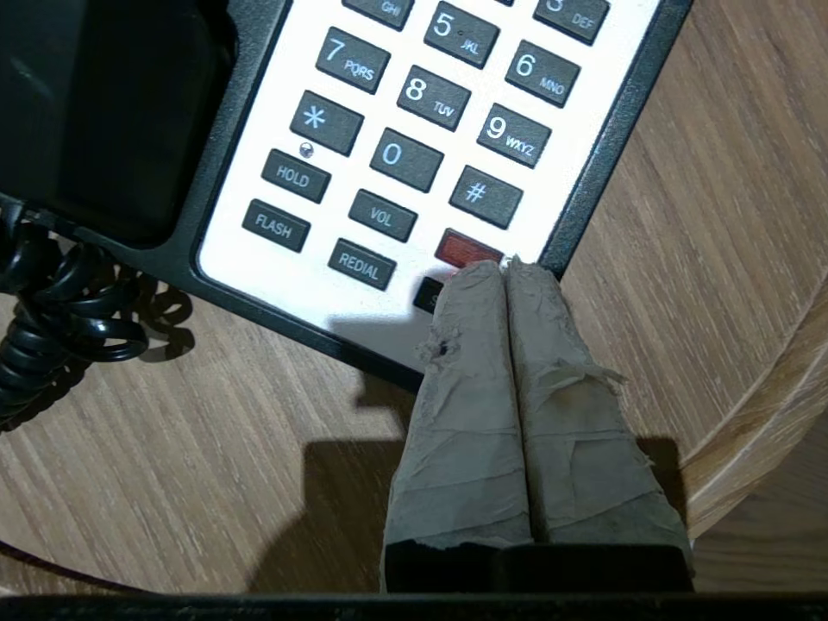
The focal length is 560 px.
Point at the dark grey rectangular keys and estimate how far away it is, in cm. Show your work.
Pixel: (418, 96)
Opposite edges: (404, 85), (462, 111)
Size in pixels = √((462 − 404)² + (111 − 85)²) = 64 px
True size ≈ 1.4 cm
Distance = focal length × true size ÷ size in pixels = 560 × 1.4 ÷ 64 = 12.2 cm
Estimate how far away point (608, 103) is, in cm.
12.9
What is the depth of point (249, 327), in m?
0.165
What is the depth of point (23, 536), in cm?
16.1
